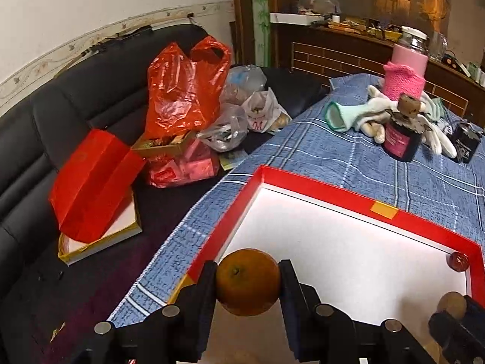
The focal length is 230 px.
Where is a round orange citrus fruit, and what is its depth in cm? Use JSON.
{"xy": [248, 287], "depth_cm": 9.7}
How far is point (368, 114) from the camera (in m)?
0.283
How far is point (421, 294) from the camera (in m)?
0.151
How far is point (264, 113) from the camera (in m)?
0.854
